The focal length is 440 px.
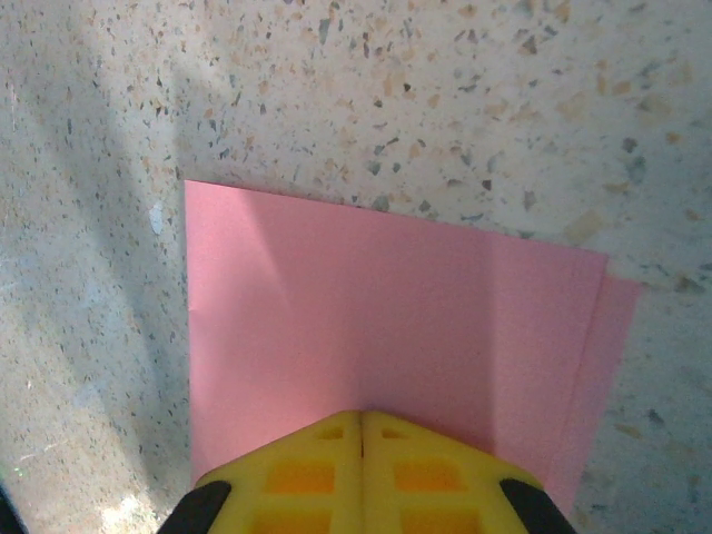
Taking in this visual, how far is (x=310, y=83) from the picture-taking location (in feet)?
0.29

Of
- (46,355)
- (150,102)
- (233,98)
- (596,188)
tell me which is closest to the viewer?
(596,188)

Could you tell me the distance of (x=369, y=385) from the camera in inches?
3.60

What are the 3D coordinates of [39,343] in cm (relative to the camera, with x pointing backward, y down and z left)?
(-22.3, 3.7, 16.5)

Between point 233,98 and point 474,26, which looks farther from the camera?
point 233,98

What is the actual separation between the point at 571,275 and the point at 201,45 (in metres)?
0.10

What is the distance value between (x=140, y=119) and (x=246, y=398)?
88 millimetres

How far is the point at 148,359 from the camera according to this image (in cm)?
15.2

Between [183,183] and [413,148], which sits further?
[183,183]

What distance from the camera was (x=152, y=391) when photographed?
0.15 m

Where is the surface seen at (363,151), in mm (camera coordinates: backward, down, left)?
(-83, -23, -1)

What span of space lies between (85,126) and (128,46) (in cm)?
4.1

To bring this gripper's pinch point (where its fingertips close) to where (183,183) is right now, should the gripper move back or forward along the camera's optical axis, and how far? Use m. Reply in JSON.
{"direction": "forward", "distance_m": 0.028}

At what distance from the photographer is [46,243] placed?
0.19m

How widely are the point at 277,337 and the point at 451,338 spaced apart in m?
0.05

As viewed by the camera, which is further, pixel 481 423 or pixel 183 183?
pixel 183 183

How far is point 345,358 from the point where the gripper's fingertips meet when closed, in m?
0.02

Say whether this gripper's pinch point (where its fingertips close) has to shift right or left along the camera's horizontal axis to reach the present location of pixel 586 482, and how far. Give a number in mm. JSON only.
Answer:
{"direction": "right", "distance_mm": 35}

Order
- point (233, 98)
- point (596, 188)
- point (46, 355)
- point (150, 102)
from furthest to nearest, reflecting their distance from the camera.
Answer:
point (46, 355)
point (150, 102)
point (233, 98)
point (596, 188)

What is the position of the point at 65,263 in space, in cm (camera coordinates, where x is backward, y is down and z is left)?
(-18.4, -0.4, 12.5)

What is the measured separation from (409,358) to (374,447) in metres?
0.02

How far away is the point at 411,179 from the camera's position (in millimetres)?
78

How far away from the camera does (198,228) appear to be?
0.387 feet

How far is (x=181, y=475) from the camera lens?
15.1 cm

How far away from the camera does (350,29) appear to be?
0.264 feet

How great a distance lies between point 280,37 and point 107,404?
0.540ft

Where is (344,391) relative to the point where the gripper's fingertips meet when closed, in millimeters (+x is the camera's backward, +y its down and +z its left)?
(-3, -8, 4)
